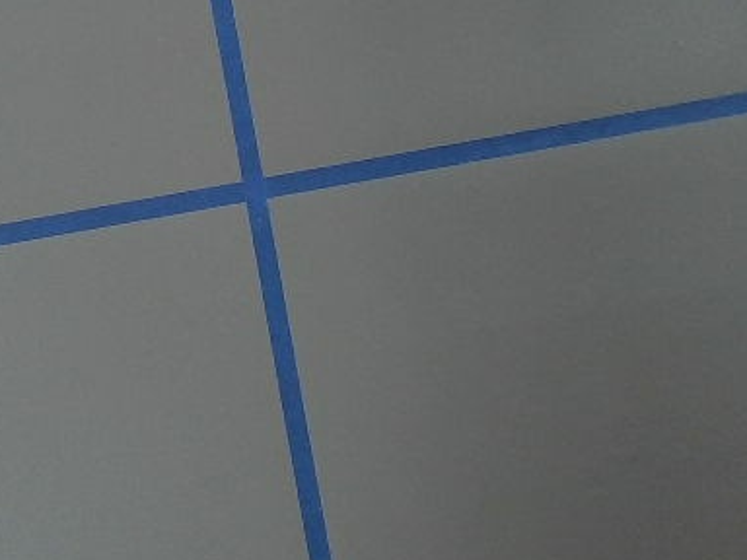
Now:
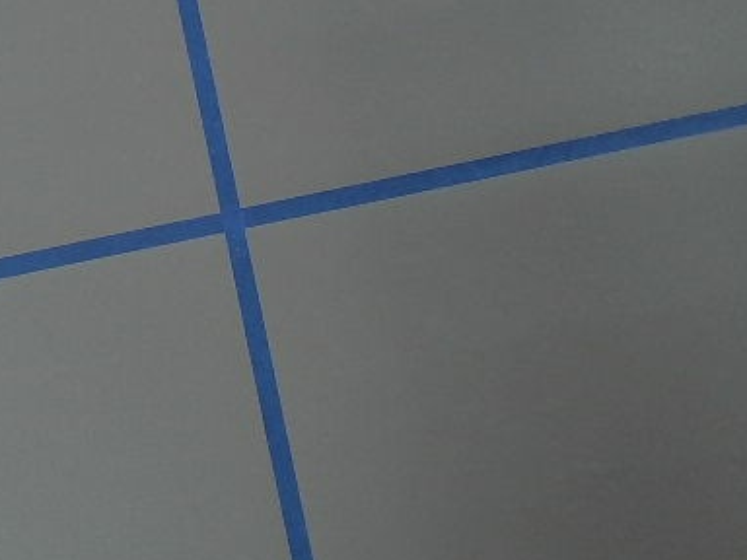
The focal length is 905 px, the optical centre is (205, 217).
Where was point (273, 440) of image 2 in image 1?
[290, 415]
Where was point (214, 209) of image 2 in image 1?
[236, 177]
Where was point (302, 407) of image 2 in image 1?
[320, 382]
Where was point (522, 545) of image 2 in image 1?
[540, 528]
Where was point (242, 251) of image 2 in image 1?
[263, 222]
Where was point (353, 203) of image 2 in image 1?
[379, 175]
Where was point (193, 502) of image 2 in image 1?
[206, 476]
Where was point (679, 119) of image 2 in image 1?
[719, 98]
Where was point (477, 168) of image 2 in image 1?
[508, 143]
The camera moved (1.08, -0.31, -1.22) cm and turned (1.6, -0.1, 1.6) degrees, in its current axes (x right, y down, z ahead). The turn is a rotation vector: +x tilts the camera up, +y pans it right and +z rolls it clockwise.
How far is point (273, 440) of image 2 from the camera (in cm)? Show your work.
Match in image 1: (290, 415)
Lens distortion: small
Without the rotation = (290, 415) rotated by (-1.6, 0.1, -1.6) degrees = (298, 439)
Parallax in x = 298 − 273 = 25 px
Pixels from centre = 298 − 205 = 93 px
Depth = (focal length × move right − pixels from centre × move ahead) ÷ parallax = (905 × 1.08 − 93 × (-1.22)) ÷ 25 = (977.4 − (-113.46)) ÷ 25 = 1090.86 ÷ 25 = 43.6 cm
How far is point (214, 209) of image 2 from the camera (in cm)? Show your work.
Match in image 1: (236, 177)
Lens distortion: small
Without the rotation = (236, 177) rotated by (-1.6, 0.1, -1.6) degrees = (237, 201)
Parallax in x = 237 − 214 = 23 px
Pixels from centre = 237 − 205 = 32 px
Depth = (focal length × move right − pixels from centre × move ahead) ÷ parallax = (905 × 1.08 − 32 × (-1.22)) ÷ 23 = (977.4 − (-39.04)) ÷ 23 = 1016.44 ÷ 23 = 44.2 cm
